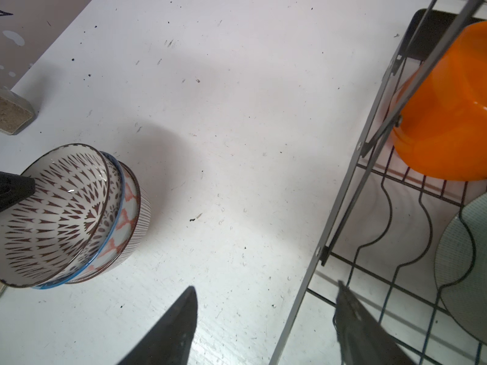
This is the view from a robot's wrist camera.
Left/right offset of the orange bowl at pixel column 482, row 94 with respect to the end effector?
Just about 5.9 inches right.

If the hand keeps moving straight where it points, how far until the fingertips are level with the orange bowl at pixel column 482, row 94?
That'd be 3.4 inches.

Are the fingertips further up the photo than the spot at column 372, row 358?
Yes.

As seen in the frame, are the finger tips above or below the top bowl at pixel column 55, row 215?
The finger tips appear below the top bowl at pixel column 55, row 215 in the frame.

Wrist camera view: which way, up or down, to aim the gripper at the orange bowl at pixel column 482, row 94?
Move the hand up.

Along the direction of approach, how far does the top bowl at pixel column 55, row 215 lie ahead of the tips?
Around 4.6 inches forward.

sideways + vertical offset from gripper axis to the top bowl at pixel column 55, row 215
It's 8.7 inches left and 1.6 inches down.

